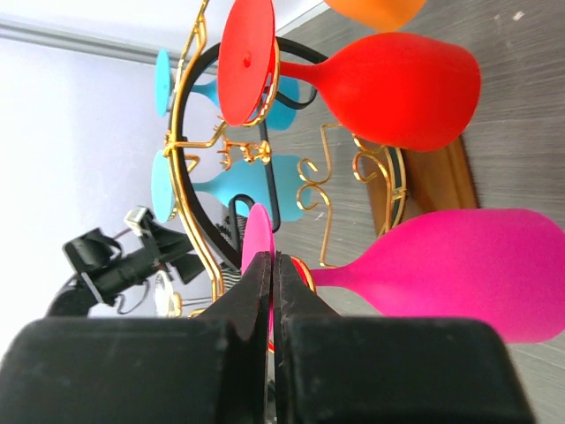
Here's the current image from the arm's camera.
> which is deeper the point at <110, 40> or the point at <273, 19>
Probably the point at <110, 40>.
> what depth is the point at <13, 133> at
Around 29.1 inches.
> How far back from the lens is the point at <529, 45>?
12.0 inches or so.
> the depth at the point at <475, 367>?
I'd estimate 1.2 inches.
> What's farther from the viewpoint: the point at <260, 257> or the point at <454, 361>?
The point at <260, 257>.
